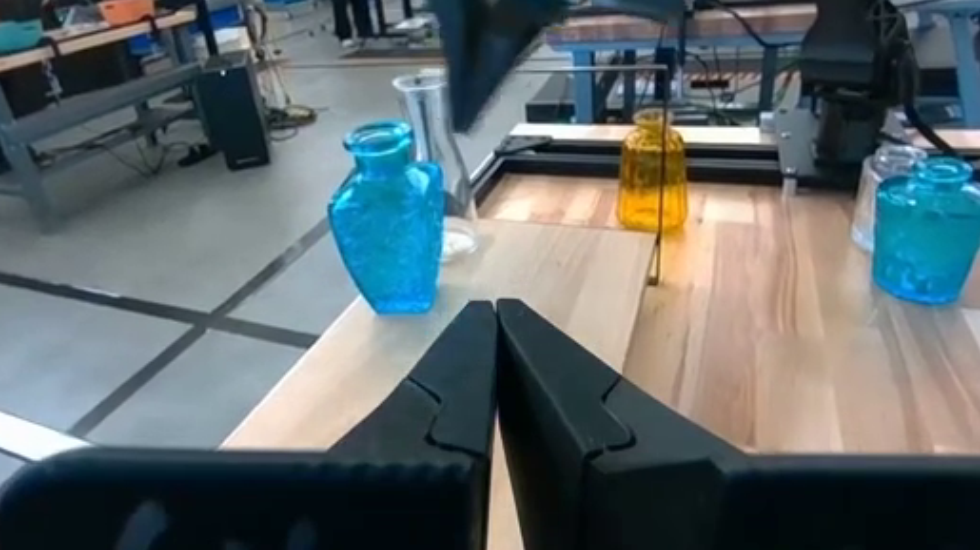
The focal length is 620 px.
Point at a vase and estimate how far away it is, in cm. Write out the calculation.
Position in the image: (387, 204)
Opposite edges: (382, 313), (389, 123)
Size in the image = sqrt((389 - 382)**2 + (313 - 123)**2) = 190 px
Physical size ~ 13.3 cm
Distance from the camera = focal length * physical size / size in the image = 620 * 13.3 / 190 = 43.4 cm
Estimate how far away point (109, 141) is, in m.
3.563
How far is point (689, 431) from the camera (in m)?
0.062
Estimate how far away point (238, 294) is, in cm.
224.7
